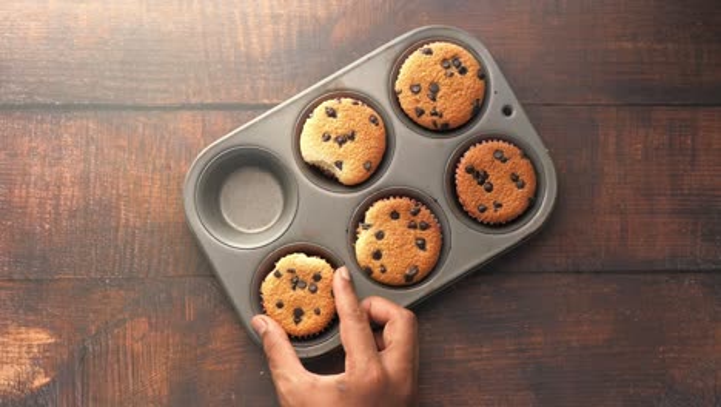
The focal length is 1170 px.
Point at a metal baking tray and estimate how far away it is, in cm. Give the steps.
Location: (325, 211)
Edges: (193, 230), (535, 131)
Apparent size = √((535 − 193)² + (230 − 131)²) = 356 px
True size ≈ 26.3 cm
Distance = focal length × true size / apparent size = 1170 × 26.3 / 356 = 86.4 cm
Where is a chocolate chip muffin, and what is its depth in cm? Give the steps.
Location: (441, 87)
Edges: (395, 88), (484, 82)
Apparent size = √((484 − 395)² + (88 − 82)²) = 89 px
True size ≈ 6.6 cm
Distance = focal length × true size / apparent size = 1170 × 6.6 / 89 = 86.8 cm
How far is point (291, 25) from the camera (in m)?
0.893
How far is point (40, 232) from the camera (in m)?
0.873
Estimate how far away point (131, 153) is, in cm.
88.0
